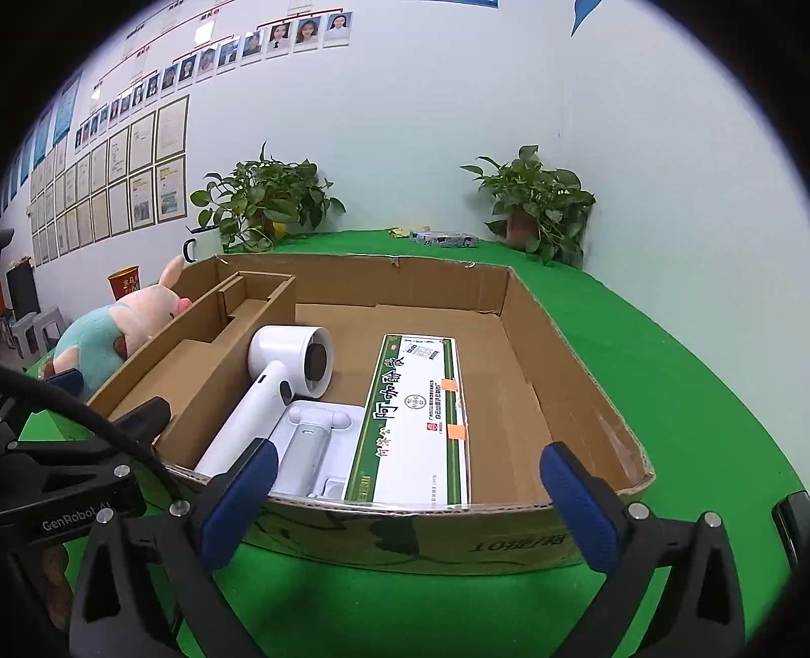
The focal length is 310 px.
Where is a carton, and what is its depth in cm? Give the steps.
Pixel: (420, 420)
Opposite edges: (364, 417), (466, 425)
Span in pixels = √((466 - 364)² + (425 - 417)²) = 102 px
True span ≈ 6.2 cm
Depth = focal length × true span / span in pixels = 310 × 6.2 / 102 = 18.8 cm
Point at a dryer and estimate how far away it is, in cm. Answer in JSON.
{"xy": [284, 365], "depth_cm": 21.9}
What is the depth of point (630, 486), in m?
0.107
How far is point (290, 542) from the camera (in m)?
0.121
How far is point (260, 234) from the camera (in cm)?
88.4
